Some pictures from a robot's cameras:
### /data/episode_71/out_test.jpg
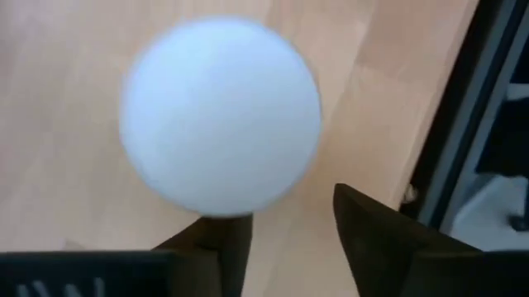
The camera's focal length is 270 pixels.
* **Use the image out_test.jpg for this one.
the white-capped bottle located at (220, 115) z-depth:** 2.1 inches.
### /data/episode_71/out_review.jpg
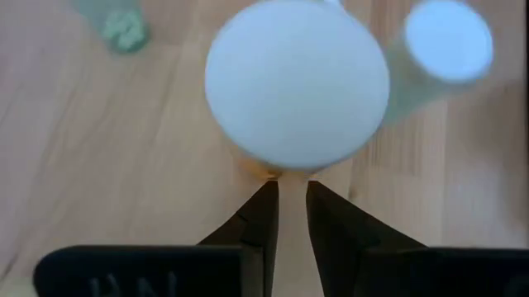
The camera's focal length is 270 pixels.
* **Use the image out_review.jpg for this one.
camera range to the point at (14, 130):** 4.6 inches.
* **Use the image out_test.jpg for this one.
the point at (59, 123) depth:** 4.6 inches.
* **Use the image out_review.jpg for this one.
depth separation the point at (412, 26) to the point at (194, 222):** 1.6 inches.
